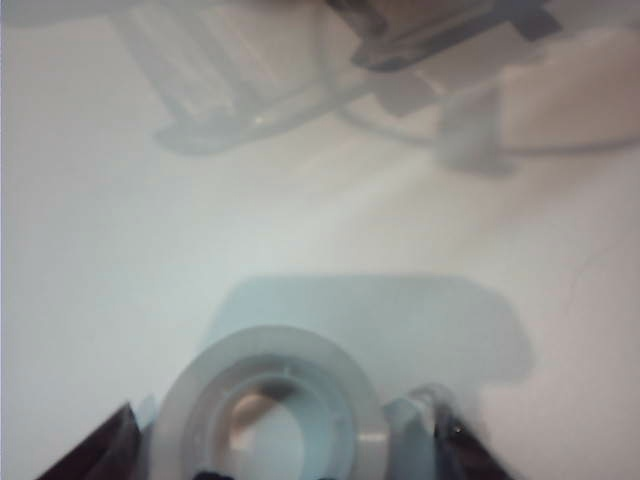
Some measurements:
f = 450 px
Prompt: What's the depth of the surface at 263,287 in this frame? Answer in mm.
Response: 125 millimeters.

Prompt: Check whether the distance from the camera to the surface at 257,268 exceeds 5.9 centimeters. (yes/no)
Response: Yes.

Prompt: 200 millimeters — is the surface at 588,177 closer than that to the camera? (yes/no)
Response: Yes.

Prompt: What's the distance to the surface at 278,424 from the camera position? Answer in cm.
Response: 10.9 centimeters.

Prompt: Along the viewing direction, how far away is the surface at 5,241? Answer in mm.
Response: 129 millimeters.

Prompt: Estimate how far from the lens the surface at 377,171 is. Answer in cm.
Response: 14.4 centimeters.

